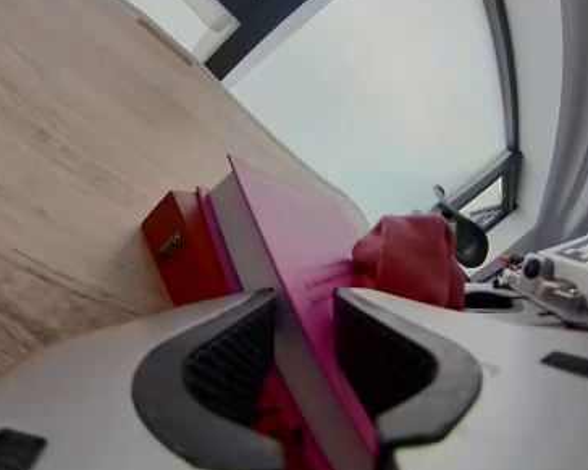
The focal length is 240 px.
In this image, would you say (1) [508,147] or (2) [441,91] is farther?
(1) [508,147]

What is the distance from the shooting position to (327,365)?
0.382ft

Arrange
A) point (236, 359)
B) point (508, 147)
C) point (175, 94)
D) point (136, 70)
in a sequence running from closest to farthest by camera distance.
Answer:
point (236, 359) → point (136, 70) → point (175, 94) → point (508, 147)

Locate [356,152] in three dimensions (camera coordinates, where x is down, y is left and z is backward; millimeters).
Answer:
(-377, -293, -1069)

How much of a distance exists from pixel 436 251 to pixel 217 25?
2.646 feet

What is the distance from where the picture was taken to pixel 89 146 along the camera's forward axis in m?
0.122

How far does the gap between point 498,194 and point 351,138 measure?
5.035ft

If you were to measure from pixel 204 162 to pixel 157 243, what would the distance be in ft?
0.406

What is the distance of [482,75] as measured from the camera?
33.22 inches

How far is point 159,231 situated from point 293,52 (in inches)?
32.48

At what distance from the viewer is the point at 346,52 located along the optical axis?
0.699 meters

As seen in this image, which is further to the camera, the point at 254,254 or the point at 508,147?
the point at 508,147

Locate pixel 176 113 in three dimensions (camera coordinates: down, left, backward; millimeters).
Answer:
(-126, 130, -228)

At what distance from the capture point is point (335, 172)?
3.726 feet

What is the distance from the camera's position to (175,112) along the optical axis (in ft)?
0.744

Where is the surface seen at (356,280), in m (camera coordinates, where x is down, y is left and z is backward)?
(0.032, -0.043, -0.171)

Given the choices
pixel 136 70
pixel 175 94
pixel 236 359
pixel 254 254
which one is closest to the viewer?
pixel 236 359

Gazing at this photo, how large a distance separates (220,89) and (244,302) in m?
0.423

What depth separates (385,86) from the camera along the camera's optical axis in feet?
2.721

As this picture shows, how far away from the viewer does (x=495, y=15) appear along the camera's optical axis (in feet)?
1.896

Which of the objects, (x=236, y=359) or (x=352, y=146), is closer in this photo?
(x=236, y=359)

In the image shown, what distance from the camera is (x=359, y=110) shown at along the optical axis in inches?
35.36

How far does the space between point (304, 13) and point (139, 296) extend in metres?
0.851
